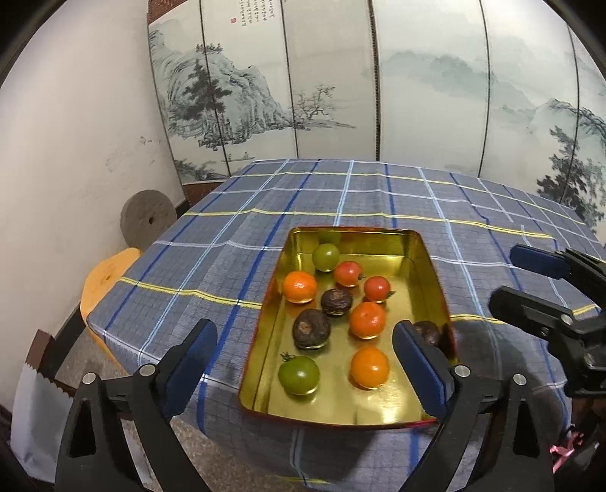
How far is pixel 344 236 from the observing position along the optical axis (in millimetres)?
310

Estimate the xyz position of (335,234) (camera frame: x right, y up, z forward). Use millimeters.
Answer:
(42, 30, 308)

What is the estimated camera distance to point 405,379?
7.31 inches

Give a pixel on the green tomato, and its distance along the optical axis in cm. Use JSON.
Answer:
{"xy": [298, 375], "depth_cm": 17.4}

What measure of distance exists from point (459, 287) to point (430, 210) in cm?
20.4

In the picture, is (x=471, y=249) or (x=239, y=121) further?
(x=239, y=121)

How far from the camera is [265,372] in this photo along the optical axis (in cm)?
20.7

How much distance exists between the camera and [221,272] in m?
0.325

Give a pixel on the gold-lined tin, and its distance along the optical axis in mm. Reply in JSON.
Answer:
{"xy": [424, 265], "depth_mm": 253}

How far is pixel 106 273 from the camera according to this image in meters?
0.597

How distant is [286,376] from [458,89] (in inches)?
42.81

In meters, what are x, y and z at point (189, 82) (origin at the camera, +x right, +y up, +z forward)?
(-0.715, 1.089, 1.020)

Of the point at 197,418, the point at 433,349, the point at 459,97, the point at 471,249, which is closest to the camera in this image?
the point at 433,349

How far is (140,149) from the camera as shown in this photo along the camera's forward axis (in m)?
1.209

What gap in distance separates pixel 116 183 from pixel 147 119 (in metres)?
0.524

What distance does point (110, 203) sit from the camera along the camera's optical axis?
42.24 inches

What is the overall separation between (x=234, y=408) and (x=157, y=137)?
1841 millimetres

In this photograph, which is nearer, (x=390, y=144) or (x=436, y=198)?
(x=436, y=198)

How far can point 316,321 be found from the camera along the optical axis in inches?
8.65

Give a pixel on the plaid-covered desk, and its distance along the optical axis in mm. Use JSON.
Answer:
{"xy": [379, 189], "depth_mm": 491}
